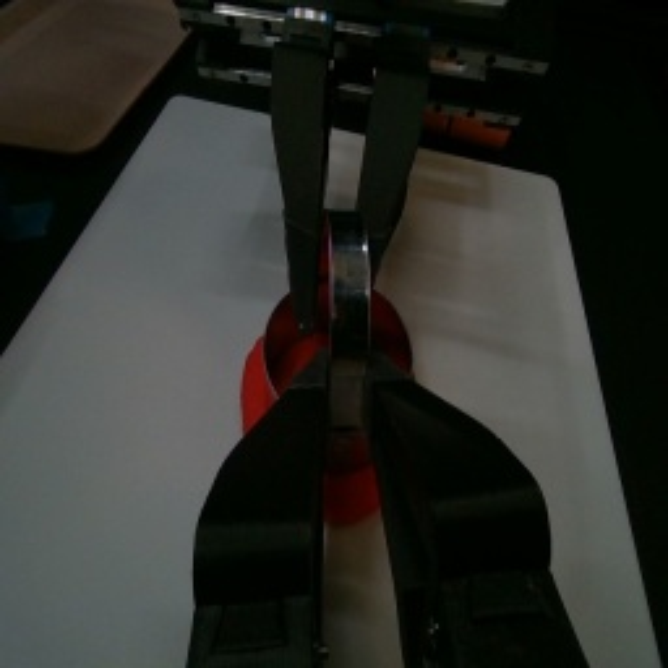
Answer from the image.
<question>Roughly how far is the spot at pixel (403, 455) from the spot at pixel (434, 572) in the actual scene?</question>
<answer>approximately 2.1 centimetres</answer>
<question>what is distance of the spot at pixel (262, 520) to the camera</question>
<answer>approximately 7.4 centimetres</answer>
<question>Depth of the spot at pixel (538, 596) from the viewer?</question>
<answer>approximately 6.9 centimetres</answer>
